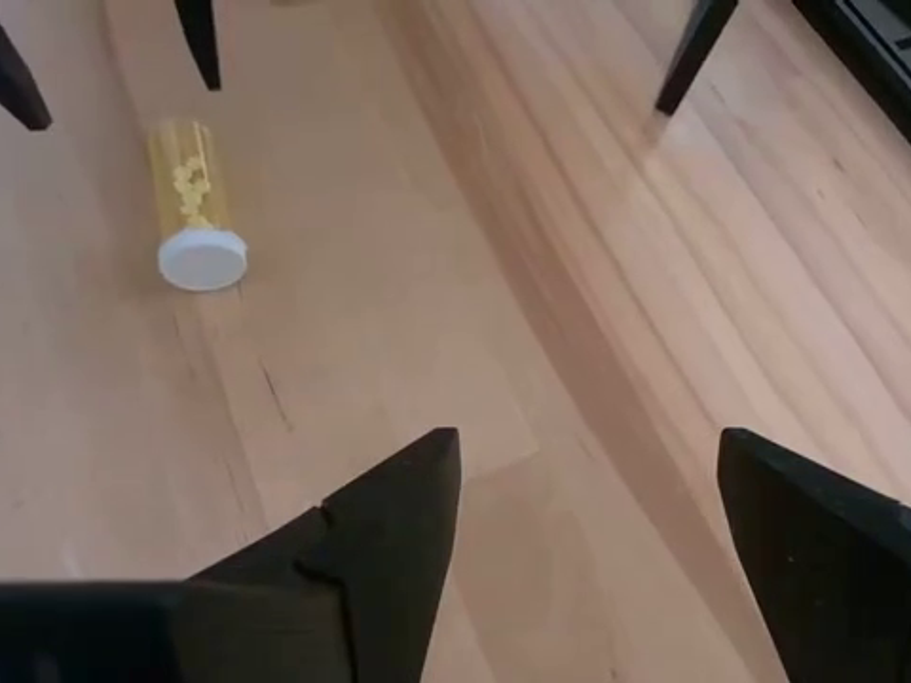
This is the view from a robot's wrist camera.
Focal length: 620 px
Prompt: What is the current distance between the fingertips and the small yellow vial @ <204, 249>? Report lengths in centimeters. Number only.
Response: 16

